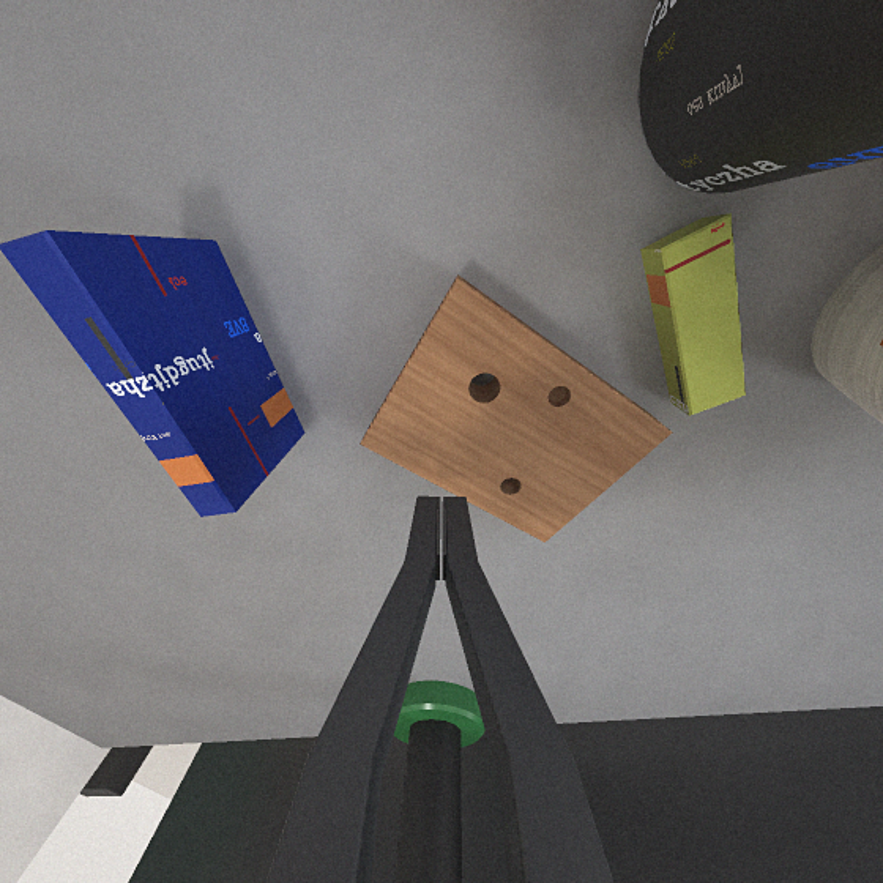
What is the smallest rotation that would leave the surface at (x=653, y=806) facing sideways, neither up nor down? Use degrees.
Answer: 0
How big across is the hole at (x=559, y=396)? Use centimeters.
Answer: 0.9
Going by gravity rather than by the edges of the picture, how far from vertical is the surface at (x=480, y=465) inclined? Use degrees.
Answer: 90
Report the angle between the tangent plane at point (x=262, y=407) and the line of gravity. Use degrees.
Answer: 0
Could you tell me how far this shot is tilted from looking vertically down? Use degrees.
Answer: 30
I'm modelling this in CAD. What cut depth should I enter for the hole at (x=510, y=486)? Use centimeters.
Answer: 1.0
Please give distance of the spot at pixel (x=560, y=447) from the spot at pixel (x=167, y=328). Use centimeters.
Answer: 14.5
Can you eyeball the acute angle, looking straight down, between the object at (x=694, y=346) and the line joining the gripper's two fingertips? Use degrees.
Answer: 62
